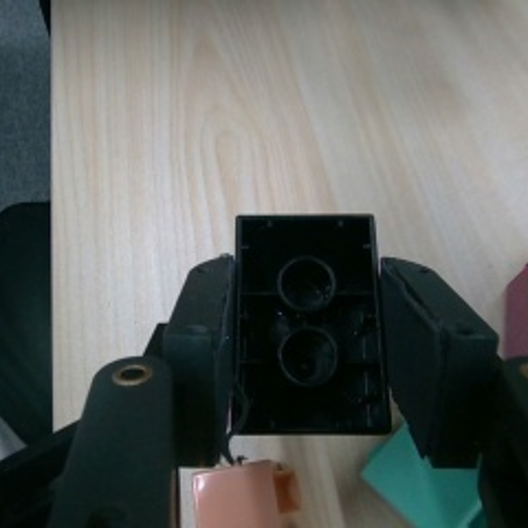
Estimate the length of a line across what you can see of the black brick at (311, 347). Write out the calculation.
Physical span ≈ 4.9 cm
Edge pixels: (311, 216), (311, 434)
Span in pixels = 434 − 216 = 218 px
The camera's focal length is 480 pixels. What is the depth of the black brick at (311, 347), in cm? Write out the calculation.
Distance from the camera = focal length × physical span ÷ span in pixels = 480 × 4.9 ÷ 218 = 10.8 cm
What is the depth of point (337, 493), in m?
0.14
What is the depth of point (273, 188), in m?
0.18
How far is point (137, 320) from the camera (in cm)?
16.2
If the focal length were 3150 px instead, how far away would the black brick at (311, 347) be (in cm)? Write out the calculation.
Distance from the camera = focal length × physical span ÷ span in pixels = 3150 × 4.9 ÷ 218 = 70.8 cm
